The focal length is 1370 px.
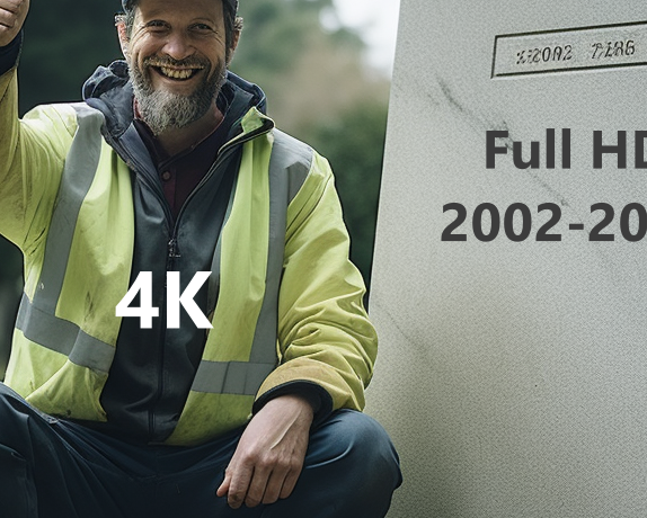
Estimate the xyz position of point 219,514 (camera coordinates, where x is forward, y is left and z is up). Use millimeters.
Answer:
(2641, 201, -493)

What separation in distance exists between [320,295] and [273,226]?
0.17 meters

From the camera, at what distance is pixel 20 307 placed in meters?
2.77

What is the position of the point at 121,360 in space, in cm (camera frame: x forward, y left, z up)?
(269, 40, -20)

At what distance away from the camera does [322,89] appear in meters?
38.1

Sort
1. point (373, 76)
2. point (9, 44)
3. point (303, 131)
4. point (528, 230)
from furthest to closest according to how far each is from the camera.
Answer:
1. point (373, 76)
2. point (303, 131)
3. point (528, 230)
4. point (9, 44)

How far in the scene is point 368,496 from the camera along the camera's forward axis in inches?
98.9

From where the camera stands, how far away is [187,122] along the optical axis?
282cm

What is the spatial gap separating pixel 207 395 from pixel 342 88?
119 ft

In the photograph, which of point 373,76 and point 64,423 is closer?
point 64,423

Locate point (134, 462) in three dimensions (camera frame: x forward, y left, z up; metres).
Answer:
(2.65, 0.37, -0.39)

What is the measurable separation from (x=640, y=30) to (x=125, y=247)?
1152 mm

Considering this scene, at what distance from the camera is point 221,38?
287cm

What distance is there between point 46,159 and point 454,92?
950mm

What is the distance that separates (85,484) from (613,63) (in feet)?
4.54

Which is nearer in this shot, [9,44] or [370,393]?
[9,44]

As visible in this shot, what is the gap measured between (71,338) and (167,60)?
61 cm

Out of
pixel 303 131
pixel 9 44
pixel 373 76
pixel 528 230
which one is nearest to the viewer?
pixel 9 44

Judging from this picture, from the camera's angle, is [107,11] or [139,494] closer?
[139,494]

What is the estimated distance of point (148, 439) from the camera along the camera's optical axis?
2.68m

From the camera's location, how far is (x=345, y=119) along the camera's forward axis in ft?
47.6

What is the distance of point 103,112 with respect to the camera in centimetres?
287

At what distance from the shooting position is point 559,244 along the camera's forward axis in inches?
115
